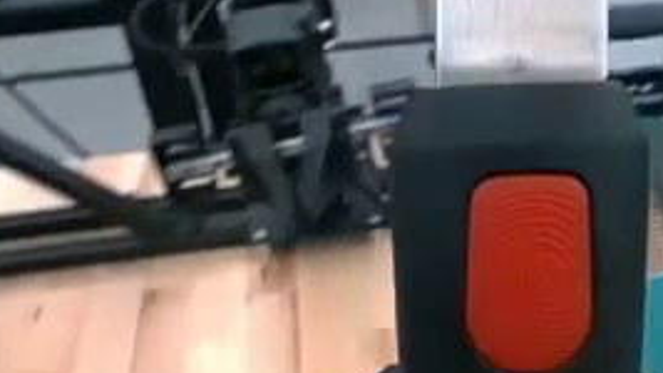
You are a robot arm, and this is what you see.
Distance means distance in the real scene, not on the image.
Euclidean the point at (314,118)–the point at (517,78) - 0.460 m.
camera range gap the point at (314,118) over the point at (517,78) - 0.458 m.
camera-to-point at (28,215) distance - 0.829 m.
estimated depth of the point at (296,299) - 0.715 m.
